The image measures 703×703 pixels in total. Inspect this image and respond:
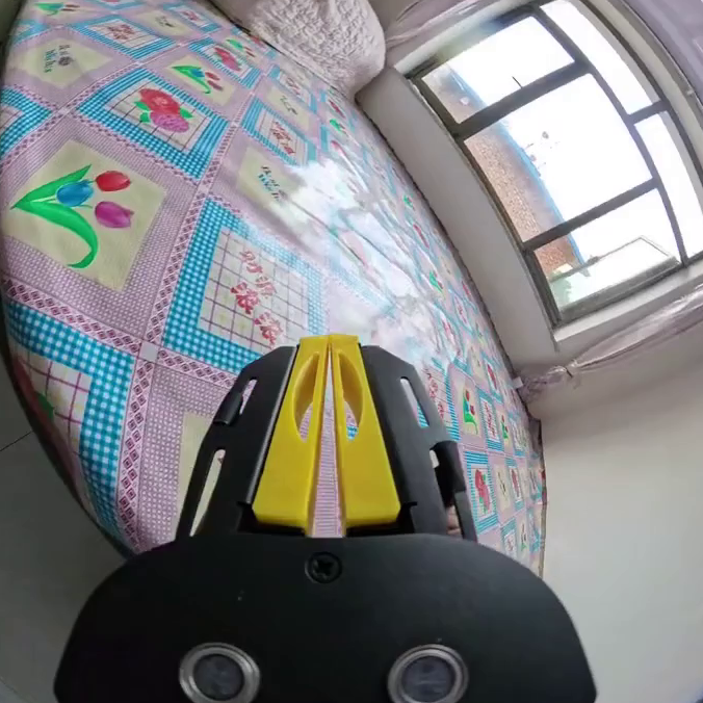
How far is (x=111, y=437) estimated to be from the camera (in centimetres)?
19.0

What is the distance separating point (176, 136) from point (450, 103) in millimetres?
2272

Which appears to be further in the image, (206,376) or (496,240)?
(496,240)

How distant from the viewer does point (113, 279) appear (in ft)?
0.741

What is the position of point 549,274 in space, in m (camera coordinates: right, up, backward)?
(1.564, 0.591, -1.973)

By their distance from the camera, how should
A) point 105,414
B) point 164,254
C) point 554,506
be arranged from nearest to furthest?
1. point 105,414
2. point 164,254
3. point 554,506

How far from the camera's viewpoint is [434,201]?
1854mm

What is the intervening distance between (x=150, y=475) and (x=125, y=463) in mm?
25

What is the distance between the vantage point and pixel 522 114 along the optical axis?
59.61 inches

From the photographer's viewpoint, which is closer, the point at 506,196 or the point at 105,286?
the point at 105,286

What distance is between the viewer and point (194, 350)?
28.1 centimetres

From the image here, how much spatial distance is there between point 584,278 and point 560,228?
0.444 m

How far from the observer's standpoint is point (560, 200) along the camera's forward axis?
170.6 cm

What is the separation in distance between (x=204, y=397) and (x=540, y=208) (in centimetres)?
245.5

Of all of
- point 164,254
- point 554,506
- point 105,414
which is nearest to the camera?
point 105,414

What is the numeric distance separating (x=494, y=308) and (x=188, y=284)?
6.932 feet

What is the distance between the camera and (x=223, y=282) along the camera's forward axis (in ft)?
1.110

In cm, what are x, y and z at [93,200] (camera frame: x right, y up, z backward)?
(-28.1, 16.5, -21.7)

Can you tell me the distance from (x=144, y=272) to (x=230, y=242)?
0.458ft

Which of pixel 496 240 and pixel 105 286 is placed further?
pixel 496 240

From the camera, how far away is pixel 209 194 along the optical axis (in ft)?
1.184

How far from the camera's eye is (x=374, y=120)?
170.5 cm

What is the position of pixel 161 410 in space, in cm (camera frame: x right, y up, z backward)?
(-17.4, -5.5, -23.3)
